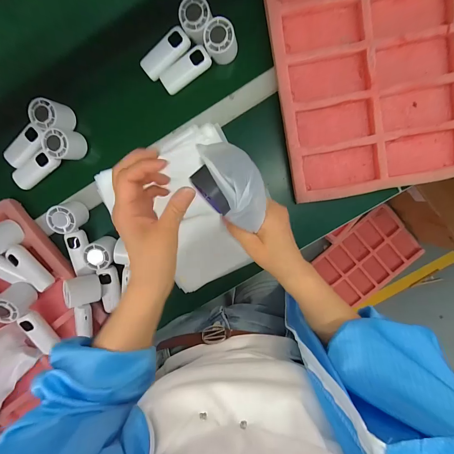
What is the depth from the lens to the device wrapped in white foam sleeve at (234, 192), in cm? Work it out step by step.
Edge pixels: (197, 146), (264, 219)
True size across the view ≈ 10.5 cm
Size in the image = √((264 - 197)² + (219 - 146)²) = 99 px
Focal length ≈ 260 px
Distance = focal length · true size / size in the image = 260 · 10.5 / 99 = 27.6 cm
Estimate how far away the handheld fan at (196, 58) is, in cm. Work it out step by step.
Edge pixels: (233, 26), (170, 95)
True size across the view ≈ 17.0 cm
Size in the image = √((233 - 170)² + (95 - 26)²) = 93 px
Distance = focal length · true size / size in the image = 260 · 17.0 / 93 = 47.5 cm
